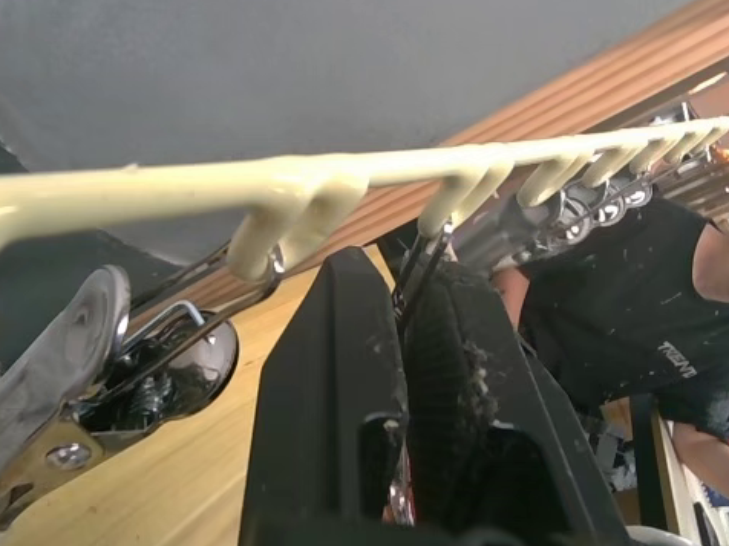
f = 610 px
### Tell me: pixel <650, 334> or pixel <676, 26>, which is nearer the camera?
pixel <676, 26>

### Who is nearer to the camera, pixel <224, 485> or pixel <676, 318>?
pixel <224, 485>

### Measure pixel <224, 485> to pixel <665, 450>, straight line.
98.8 centimeters

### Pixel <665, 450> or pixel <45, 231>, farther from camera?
pixel <665, 450>

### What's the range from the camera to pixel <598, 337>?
110.6 centimeters

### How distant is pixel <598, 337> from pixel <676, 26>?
76.6 centimeters

